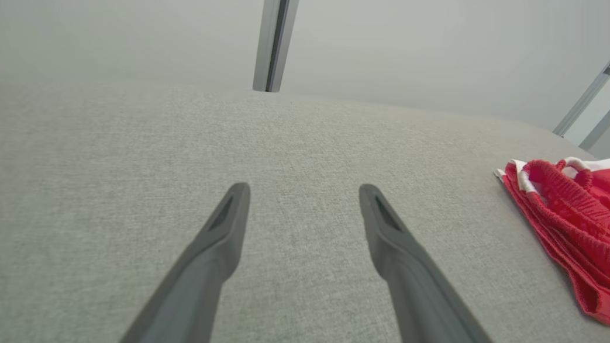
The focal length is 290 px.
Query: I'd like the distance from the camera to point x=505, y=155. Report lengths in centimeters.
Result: Around 34.1 centimetres
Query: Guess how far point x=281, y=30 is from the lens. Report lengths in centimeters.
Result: Around 58.7 centimetres
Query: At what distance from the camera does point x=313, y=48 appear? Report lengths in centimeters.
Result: Around 61.8 centimetres
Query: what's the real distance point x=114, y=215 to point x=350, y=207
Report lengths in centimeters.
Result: Around 14.0 centimetres
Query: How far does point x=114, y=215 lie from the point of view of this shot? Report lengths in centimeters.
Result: Around 15.5 centimetres
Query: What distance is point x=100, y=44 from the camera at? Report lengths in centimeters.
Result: Around 51.2 centimetres
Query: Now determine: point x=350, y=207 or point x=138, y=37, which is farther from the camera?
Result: Point x=138, y=37
